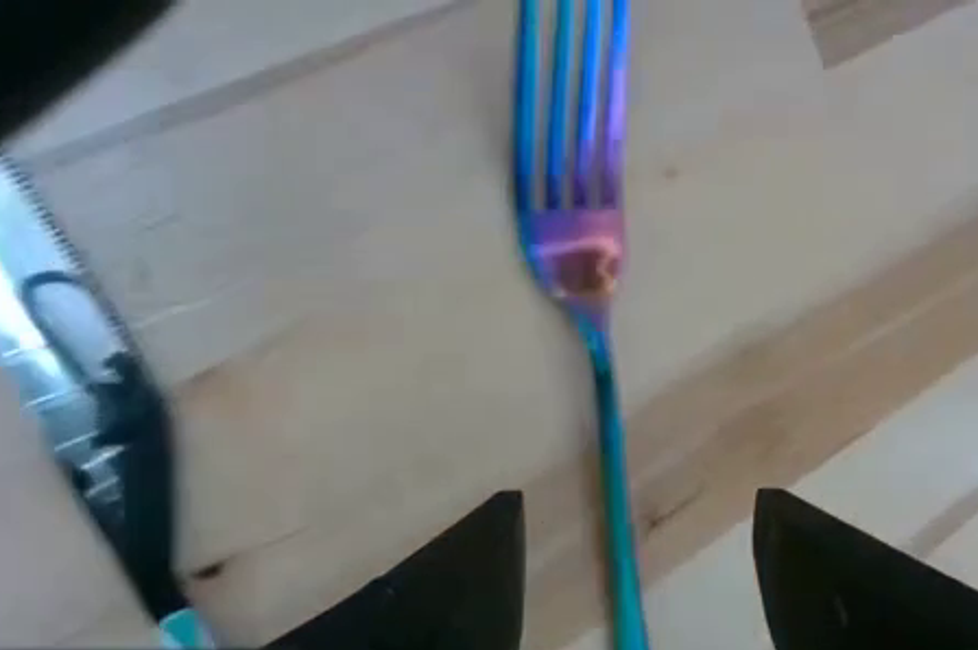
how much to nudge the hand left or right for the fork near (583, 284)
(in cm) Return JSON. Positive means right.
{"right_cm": -1.0}
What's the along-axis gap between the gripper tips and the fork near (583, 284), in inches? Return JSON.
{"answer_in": 2.4}
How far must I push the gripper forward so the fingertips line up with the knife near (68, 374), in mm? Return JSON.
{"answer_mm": 21}
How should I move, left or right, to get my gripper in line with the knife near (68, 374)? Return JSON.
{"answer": "left"}
